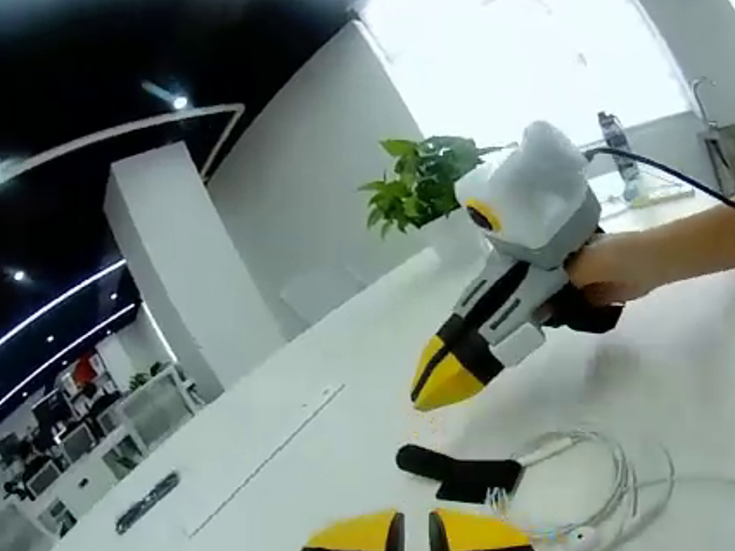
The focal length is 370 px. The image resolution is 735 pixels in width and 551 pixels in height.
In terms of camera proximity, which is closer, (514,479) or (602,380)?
(514,479)

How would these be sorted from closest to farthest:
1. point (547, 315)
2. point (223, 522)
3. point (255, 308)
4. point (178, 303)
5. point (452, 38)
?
point (547, 315)
point (223, 522)
point (452, 38)
point (178, 303)
point (255, 308)

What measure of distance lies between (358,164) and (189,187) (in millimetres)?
1354

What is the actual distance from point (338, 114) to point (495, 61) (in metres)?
1.182

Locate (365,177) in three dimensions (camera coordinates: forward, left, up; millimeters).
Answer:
(2582, 23, 716)

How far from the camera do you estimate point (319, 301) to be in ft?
4.782

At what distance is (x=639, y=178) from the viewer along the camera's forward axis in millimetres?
804

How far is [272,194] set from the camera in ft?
10.367

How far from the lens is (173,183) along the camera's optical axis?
255.0cm

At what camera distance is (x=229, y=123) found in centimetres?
298.9

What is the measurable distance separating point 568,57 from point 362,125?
1439mm

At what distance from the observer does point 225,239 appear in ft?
8.910

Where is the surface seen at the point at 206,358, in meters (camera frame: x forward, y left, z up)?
(2.307, 1.124, -0.527)

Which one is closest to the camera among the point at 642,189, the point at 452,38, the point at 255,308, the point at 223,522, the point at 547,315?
the point at 547,315

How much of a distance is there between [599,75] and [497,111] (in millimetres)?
674

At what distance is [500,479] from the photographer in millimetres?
176

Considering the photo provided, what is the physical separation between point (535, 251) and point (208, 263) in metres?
2.693

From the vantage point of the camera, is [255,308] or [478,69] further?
[255,308]

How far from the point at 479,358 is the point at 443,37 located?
2378 mm

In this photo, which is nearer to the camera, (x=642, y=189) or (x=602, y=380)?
(x=602, y=380)

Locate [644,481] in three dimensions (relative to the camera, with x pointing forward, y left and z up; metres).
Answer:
(0.118, -0.135, -0.095)

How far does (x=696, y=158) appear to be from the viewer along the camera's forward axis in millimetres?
1308

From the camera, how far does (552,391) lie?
9.22 inches
